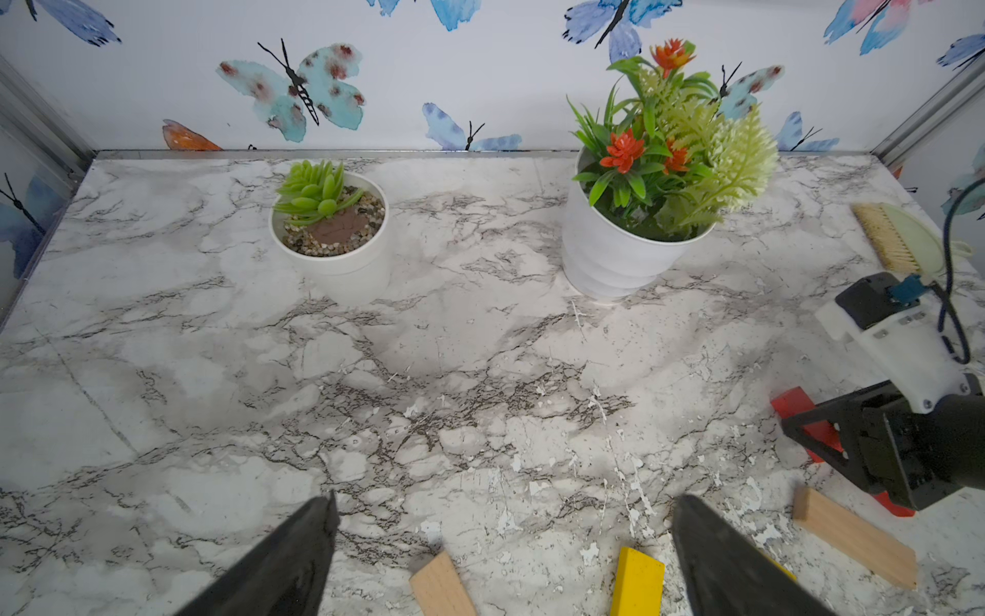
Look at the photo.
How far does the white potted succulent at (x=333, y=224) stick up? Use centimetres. ~11.1 cm.
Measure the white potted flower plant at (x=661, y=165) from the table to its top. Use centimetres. ~19.1 cm.
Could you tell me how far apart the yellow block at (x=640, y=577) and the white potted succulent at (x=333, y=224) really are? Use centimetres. ~34.8 cm.
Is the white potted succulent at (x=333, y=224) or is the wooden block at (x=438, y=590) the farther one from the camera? The white potted succulent.
